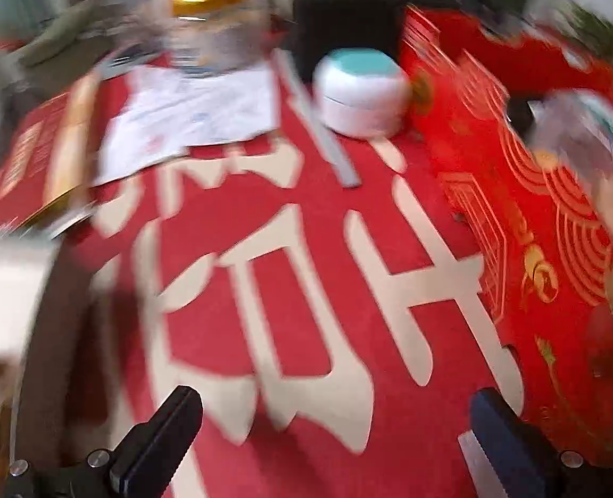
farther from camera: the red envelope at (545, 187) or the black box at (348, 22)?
The black box.
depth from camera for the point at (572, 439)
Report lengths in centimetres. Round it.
Looks like 9cm.
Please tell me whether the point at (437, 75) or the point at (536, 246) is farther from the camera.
Probably the point at (437, 75).
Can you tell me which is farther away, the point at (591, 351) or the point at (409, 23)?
My answer is the point at (409, 23).
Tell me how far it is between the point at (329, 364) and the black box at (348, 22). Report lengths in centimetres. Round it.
My estimate is 25cm.
